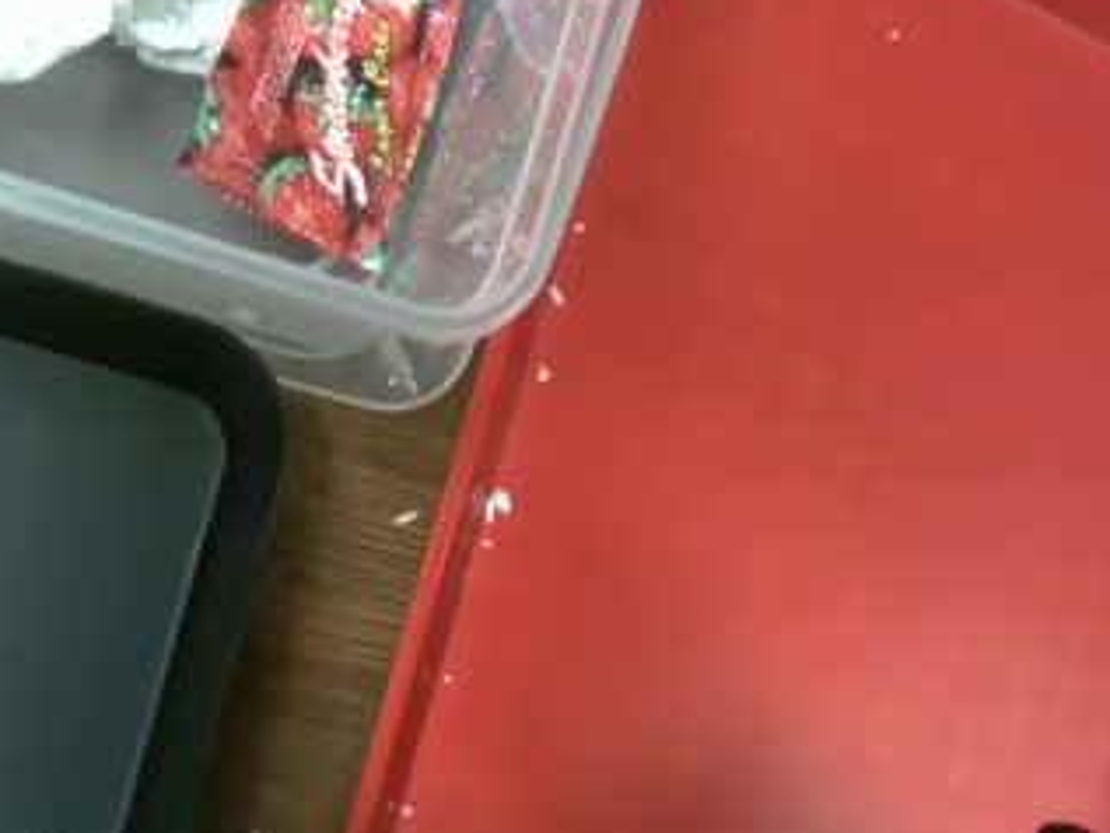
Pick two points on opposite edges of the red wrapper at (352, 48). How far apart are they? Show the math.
Physical size: about 5.0 cm
Edge pixels: (242, 10), (441, 79)
Apparent size = sqrt((441 - 242)^2 + (79 - 10)^2) = 211 px
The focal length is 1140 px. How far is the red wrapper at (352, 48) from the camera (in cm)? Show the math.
Depth = focal length * physical size / apparent size = 1140 * 5.0 / 211 = 27.0 cm
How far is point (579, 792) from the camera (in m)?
0.299
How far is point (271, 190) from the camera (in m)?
0.261
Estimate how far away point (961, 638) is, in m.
0.338
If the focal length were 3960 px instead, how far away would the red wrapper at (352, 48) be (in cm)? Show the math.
Depth = focal length * physical size / apparent size = 3960 * 5.0 / 211 = 93.8 cm
